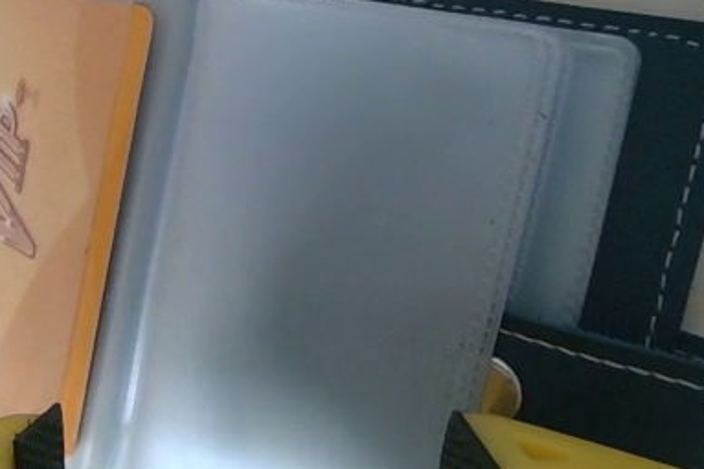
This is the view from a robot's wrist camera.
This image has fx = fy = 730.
- jaw alignment to the orange-yellow credit card @ column 8, row 206: 1.9 inches to the left, then 0.2 inches up
- end effector to the orange-yellow credit card @ column 8, row 206 axial: 2.2 inches
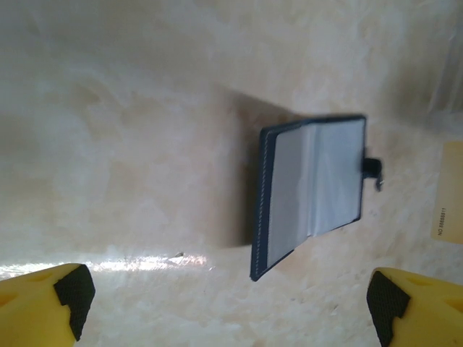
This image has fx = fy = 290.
- end effector to the holder @ column 310, row 191 axial: 5.3 inches
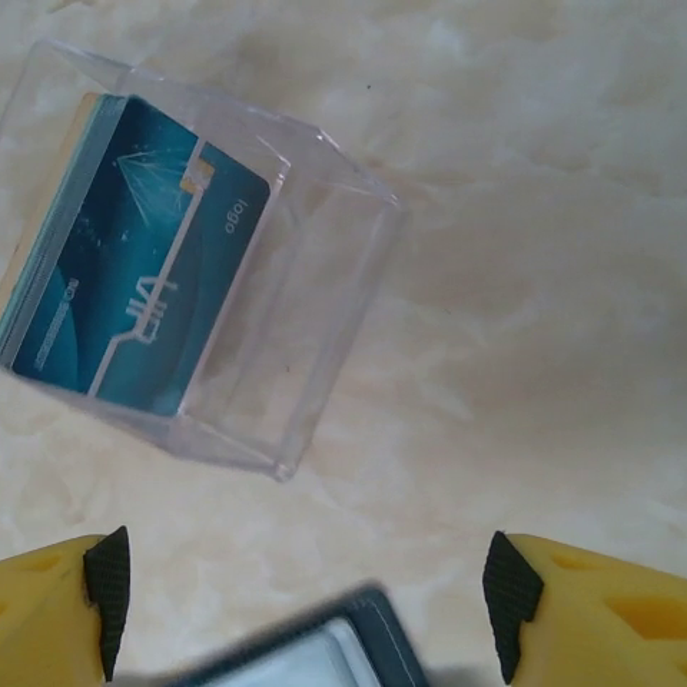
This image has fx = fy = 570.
- end effector to the yellow card @ column 27, row 242 axial: 3.6 inches
